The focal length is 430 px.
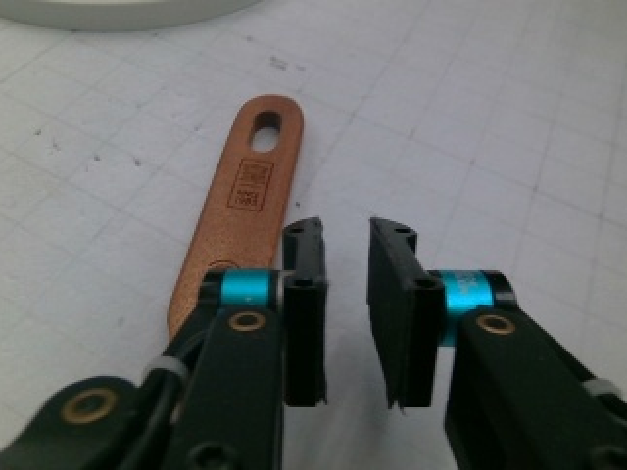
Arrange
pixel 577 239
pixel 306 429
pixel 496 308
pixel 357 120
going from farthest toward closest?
pixel 357 120
pixel 577 239
pixel 306 429
pixel 496 308

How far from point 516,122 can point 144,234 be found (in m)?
0.148

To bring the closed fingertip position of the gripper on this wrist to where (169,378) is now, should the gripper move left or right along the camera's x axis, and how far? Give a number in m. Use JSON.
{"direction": "left", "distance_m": 0.028}

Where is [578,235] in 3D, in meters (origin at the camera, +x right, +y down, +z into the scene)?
(0.090, 0.000, 0.145)

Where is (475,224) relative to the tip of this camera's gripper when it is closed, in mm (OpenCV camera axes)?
(47, -11, 31)

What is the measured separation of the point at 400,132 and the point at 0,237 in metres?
0.140

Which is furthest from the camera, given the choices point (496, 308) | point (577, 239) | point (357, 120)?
point (357, 120)

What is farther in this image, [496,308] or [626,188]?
[626,188]

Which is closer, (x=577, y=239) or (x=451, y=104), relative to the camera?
(x=577, y=239)

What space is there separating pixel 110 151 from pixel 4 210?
0.124 feet

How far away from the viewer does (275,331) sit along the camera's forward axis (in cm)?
6.6

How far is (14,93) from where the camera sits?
0.159 m

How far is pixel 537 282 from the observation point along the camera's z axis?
134mm

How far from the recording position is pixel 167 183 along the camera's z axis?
14.3 centimetres

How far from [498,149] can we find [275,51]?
101 mm

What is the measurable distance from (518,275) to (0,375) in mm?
150

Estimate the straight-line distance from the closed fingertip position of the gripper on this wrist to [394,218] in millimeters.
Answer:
38

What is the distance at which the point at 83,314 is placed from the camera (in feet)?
0.384

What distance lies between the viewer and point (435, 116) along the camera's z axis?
170mm

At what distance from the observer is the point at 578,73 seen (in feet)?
0.631

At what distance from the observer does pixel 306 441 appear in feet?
0.346

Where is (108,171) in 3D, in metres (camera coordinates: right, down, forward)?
(-0.070, -0.022, 0.143)

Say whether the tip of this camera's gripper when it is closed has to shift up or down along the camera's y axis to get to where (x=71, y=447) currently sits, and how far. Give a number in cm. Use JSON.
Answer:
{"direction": "down", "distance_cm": 1.7}

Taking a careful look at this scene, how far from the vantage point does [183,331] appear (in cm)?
7.3

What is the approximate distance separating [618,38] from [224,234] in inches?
8.53

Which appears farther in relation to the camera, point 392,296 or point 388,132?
point 388,132

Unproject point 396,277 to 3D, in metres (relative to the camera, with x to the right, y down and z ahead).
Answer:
(0.015, 0.008, 0.079)
